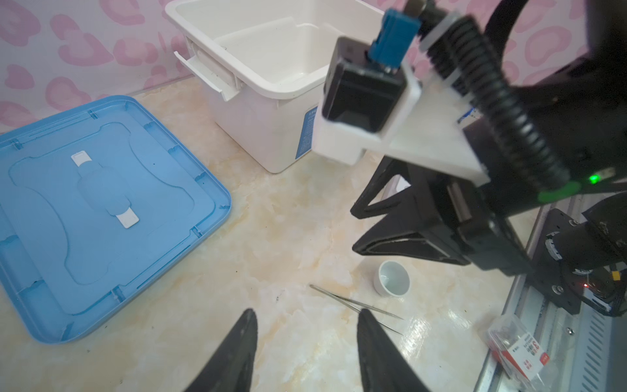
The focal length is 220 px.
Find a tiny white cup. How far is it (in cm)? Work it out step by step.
Pixel: (388, 276)
Opposite edges: (373, 278), (409, 278)
Size in the image = 409 - 373 = 36 px
Actual size ≈ 5.0 cm
Depth = focal length * actual size / size in the image = 220 * 5.0 / 36 = 30.6 cm
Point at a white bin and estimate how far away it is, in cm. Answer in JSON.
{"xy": [260, 46], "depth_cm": 43.2}
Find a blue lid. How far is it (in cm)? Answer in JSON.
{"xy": [112, 200], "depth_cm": 31.7}
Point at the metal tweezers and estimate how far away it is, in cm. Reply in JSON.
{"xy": [338, 298], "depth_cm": 29.9}
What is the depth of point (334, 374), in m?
0.255
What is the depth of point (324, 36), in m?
0.482
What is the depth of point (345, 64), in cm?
8.7
